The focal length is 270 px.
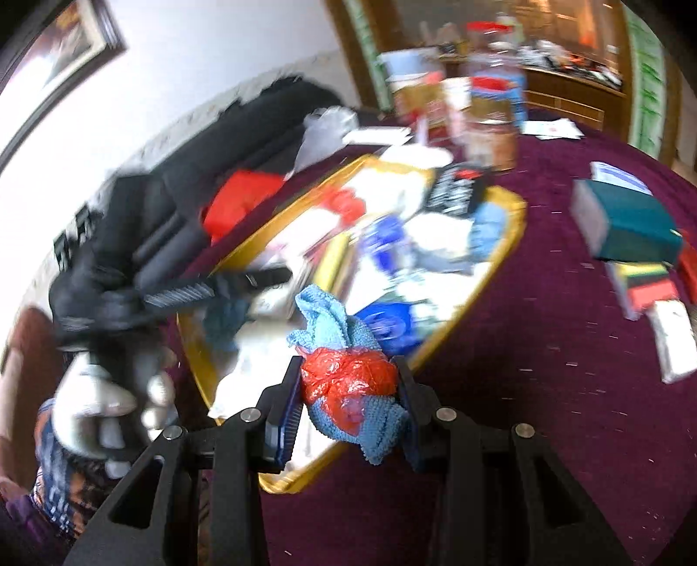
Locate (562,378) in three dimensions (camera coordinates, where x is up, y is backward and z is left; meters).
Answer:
(-0.064, -0.146, -0.161)

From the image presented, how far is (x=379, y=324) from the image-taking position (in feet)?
0.635

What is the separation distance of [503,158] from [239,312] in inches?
14.67

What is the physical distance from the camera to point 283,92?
105.4 cm

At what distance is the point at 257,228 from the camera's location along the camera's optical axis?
1.226ft

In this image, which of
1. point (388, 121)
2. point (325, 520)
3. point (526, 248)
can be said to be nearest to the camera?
point (325, 520)

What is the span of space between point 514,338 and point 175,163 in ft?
4.154

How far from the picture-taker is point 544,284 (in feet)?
0.644

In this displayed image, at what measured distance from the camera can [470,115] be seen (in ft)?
0.877

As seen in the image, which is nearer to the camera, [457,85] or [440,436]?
[440,436]

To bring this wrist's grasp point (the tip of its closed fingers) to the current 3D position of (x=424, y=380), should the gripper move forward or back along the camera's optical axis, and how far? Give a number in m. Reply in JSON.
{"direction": "forward", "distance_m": 0.054}

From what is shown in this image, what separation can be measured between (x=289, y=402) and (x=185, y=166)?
1207mm

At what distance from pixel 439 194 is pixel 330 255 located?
117mm

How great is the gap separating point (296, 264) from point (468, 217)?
0.167 metres

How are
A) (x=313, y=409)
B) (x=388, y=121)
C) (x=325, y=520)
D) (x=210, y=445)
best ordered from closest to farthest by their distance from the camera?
(x=210, y=445)
(x=313, y=409)
(x=325, y=520)
(x=388, y=121)

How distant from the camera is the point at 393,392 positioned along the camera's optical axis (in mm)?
96

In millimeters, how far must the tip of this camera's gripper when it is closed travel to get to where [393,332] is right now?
65

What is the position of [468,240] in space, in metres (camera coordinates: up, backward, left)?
(0.044, -0.209, -0.102)

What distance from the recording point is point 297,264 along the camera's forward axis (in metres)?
0.261

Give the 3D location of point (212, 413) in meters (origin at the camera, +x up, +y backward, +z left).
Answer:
(-0.087, -0.162, 0.097)

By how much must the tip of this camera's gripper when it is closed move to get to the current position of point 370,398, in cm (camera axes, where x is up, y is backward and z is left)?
(-0.1, 3.8, -0.7)

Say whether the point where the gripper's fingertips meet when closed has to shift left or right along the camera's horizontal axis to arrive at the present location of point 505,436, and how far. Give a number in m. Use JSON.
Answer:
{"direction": "right", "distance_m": 0.048}

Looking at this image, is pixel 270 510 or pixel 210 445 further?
pixel 270 510

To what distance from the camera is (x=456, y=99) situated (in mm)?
316

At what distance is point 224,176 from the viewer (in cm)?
100.3

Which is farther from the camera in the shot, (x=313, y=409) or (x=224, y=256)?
(x=224, y=256)

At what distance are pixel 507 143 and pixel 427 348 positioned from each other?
0.303 meters
